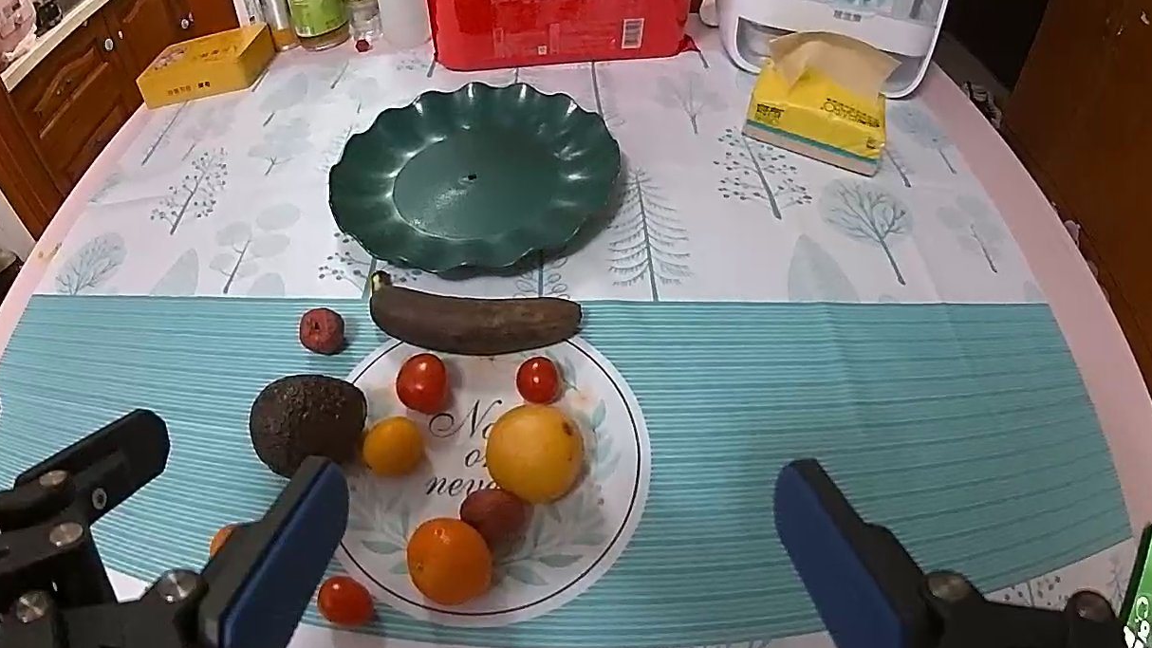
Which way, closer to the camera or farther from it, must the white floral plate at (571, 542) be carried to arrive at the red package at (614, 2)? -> farther
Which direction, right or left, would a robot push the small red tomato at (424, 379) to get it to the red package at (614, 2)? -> right
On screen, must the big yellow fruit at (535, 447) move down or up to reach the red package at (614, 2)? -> up
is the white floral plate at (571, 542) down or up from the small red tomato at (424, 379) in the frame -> down
